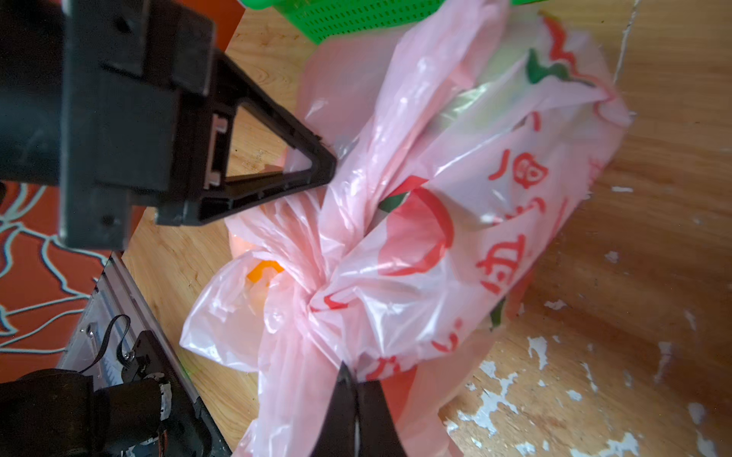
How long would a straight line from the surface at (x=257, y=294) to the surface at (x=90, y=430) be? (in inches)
about 10 in
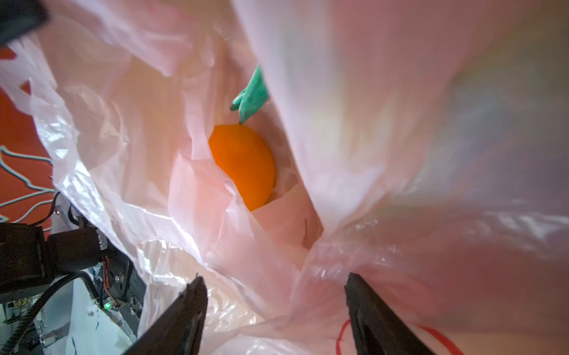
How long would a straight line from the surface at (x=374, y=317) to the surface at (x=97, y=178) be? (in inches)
about 6 in
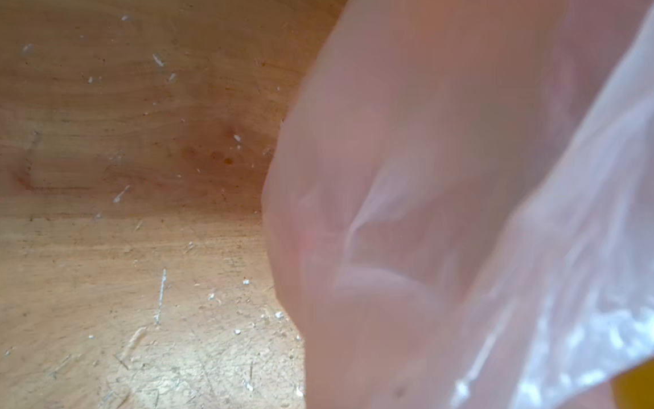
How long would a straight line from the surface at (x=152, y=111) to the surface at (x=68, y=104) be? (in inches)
about 1 in
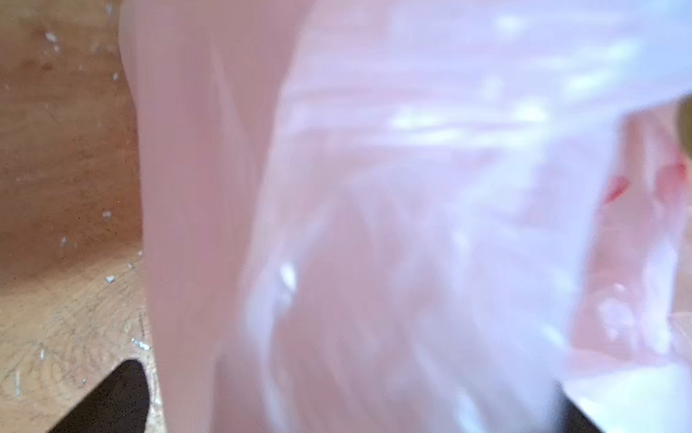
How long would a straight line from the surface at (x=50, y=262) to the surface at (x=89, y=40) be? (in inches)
about 3 in
